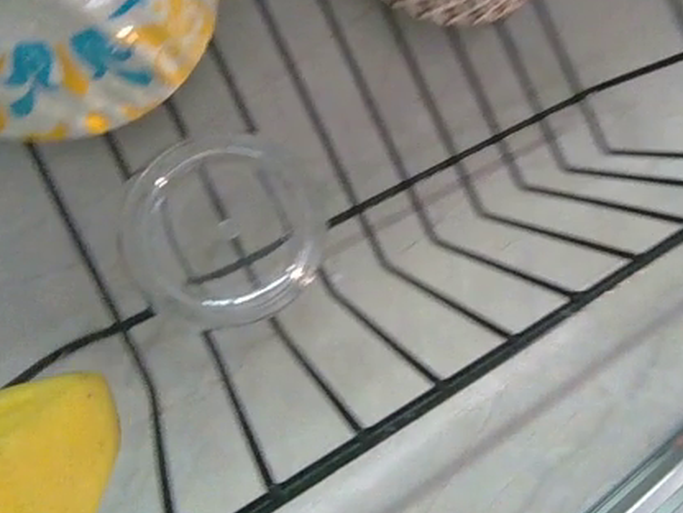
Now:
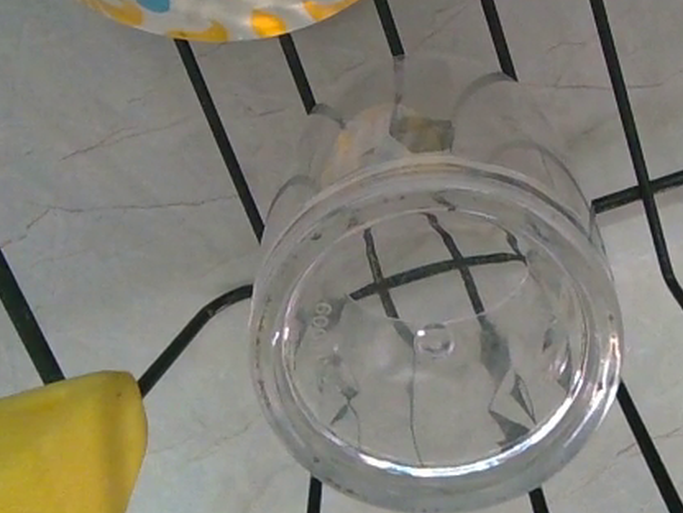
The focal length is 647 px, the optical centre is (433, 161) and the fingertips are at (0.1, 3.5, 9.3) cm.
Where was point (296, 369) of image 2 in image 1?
[155, 261]
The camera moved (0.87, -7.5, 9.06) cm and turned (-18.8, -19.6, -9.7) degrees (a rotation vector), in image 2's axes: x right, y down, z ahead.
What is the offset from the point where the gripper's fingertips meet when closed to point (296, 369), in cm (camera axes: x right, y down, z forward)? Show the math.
In image 1: (155, 261)
Lens distortion: small
Without the rotation = (155, 261) rotated by (18.8, 19.6, 9.7) degrees = (396, 19)
Parallax in y = 19 - 369 = -350 px
Pixels from centre = 19 - 161 = -142 px
Depth = (focal length × move down - pixels from centre × move ahead) / parallax = (647 × (-7.5) - (-142) × 9.06) / (-350) = (-4852.5 - (-1286.52)) / (-350) = -3565.98 / (-350) = 10.2 cm
Right of the camera = (x - centre x) × depth / focal length = (296 - 433) × 10.2 / 647 = -2.2 cm
Down from the camera = (y - centre y) × depth / focal length = (369 - 161) × 10.2 / 647 = 3.3 cm
From the fingertips = (right, down, depth) - fingertips = (-2.2, 3.3, 10.2) - (0.1, 3.5, 9.3) = (-2.3, -0.2, 0.9) cm
Between the fingers? maybe
